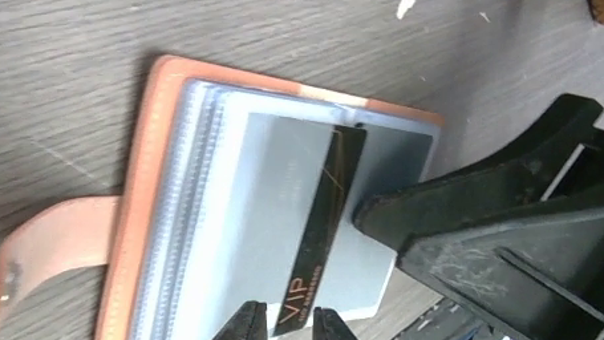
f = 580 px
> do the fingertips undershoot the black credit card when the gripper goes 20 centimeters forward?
Nope.
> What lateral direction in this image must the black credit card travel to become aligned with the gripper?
Left.
